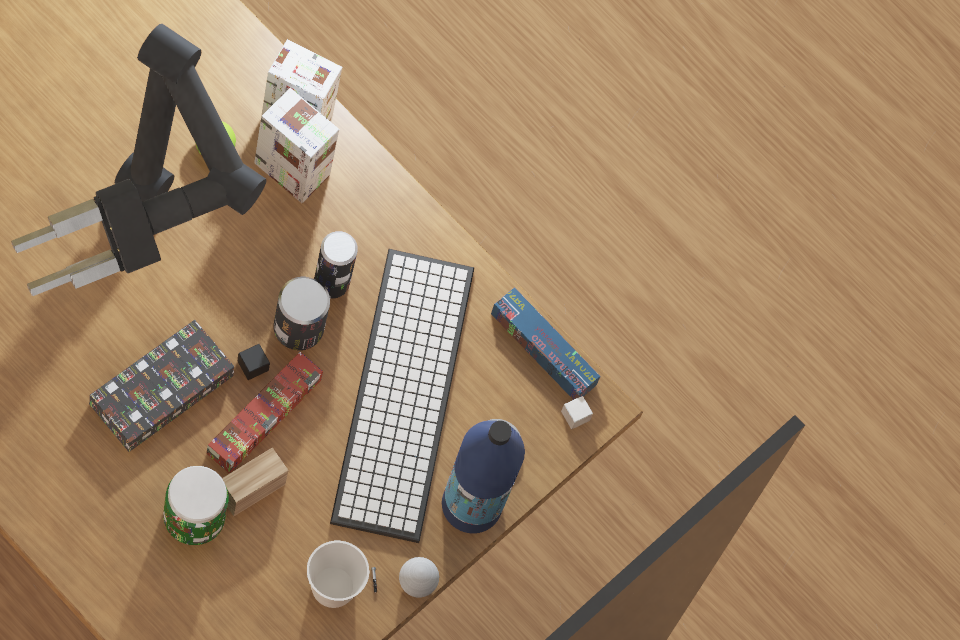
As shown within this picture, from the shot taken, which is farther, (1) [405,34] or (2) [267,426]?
(1) [405,34]

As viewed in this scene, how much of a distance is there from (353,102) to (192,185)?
53.36 inches

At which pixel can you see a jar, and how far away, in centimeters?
(195, 505), 446.4 centimeters

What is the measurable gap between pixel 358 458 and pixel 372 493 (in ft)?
0.184

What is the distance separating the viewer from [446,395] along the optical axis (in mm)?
4671

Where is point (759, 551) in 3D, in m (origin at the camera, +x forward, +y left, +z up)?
(5.473, -0.475, -0.393)

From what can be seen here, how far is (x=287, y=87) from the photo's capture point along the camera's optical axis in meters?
4.679

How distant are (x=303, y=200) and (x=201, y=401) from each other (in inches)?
13.77

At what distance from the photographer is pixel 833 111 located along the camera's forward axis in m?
5.805

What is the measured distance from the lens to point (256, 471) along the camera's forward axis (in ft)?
14.895

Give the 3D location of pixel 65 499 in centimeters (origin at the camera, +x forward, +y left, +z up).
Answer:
(455.5, 58.6, -25.4)

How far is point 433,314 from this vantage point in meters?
4.716

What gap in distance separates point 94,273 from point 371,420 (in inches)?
20.18

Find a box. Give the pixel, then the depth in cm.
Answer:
(264, 412), 460.0 cm

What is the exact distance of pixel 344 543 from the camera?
450.1 cm

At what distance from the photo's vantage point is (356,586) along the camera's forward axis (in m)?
4.535

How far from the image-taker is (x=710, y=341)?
560.6cm

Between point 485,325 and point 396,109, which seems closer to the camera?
point 485,325
